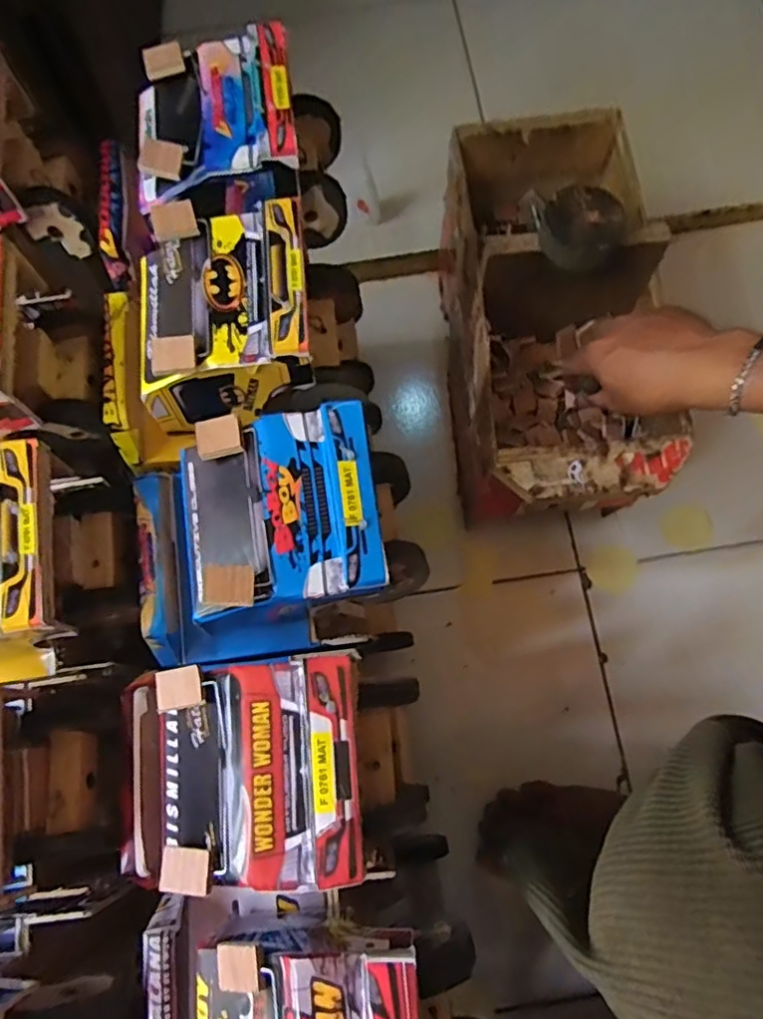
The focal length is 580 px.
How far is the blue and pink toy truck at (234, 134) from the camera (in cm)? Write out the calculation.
Edges: (100, 244), (338, 115)
Actual size ≈ 18.0 cm
Size in the image = √((338 − 100)² + (244 − 115)²) = 271 px
Distance = focal length × actual size / size in the image = 580 × 18.0 / 271 = 38.5 cm
